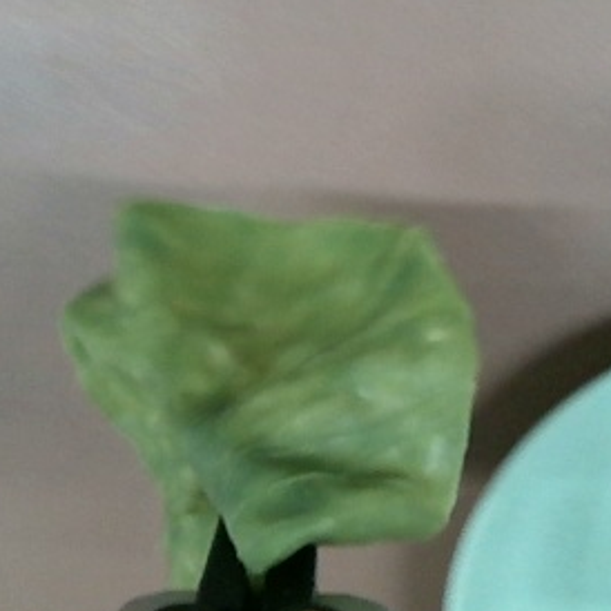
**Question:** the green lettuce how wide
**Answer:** Approximately 8.6 centimetres.

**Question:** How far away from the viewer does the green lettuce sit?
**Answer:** Approximately 17.4 centimetres.

